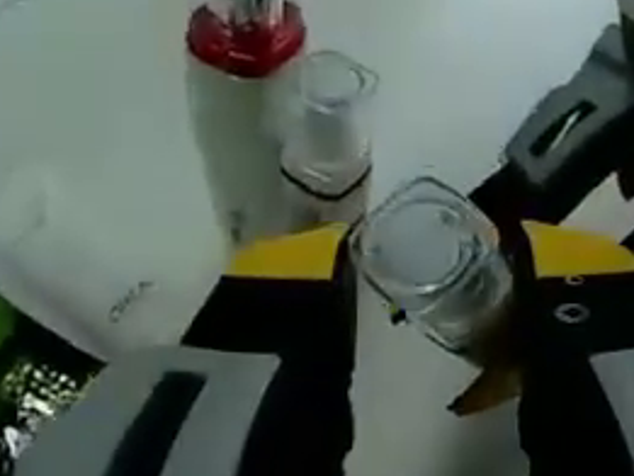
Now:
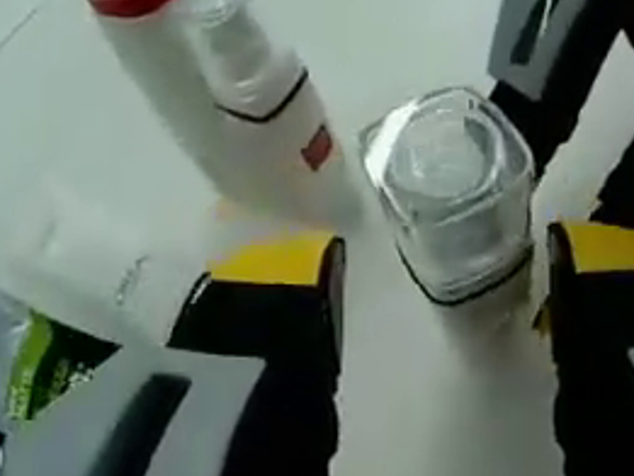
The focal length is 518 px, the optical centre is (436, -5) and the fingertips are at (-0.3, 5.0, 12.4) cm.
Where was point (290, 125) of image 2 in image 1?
[346, 208]
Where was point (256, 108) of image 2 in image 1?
[324, 187]
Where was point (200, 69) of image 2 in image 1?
[282, 138]
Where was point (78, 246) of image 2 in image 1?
[64, 247]
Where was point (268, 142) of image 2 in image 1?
[322, 218]
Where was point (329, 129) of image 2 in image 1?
[364, 217]
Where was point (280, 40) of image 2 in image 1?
[360, 134]
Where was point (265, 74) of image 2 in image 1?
[346, 163]
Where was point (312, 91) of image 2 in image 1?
[368, 182]
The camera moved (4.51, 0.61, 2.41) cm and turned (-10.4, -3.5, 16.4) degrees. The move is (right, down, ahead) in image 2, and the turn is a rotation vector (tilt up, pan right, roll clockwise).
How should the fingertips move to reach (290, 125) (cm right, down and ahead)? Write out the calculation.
In image 1: (346, 208)
Lens distortion: large, but it has little effect on this depth
With the camera's turn undone = (346, 208) rotated by (10.4, 3.5, -16.4) degrees = (429, 116)
Shift in x = 429 - 290 = 139 px
Pixels from centre = 429 - 436 = -7 px
Depth = (focal length * move right - pixels from centre * move ahead) / shift = (518 * 4.51 - (-7) * 2.41) / 139 = (2336.18 - (-16.87)) / 139 = 2353.05 / 139 = 16.9 cm
Right of the camera ~ -5.1 cm
Down from the camera ~ 4.5 cm
From the fingertips = (right, down, depth) - fingertips = (-5.1, 4.5, 16.9) - (-0.3, 5.0, 12.4) = (-4.8, -0.5, 4.5) cm
If I closed now, would that point be between the fingertips? no
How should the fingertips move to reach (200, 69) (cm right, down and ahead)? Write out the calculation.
In image 1: (282, 138)
Lens distortion: too large to triangulate
Estimated depth ~ 16.3 cm
Right of the camera ~ -8.1 cm
Down from the camera ~ 2.5 cm
From the fingertips = (right, down, depth) - fingertips = (-8.1, 2.5, 16.3) - (-0.3, 5.0, 12.4) = (-7.8, -2.5, 3.9) cm
If I closed now, would that point be between the fingertips? no
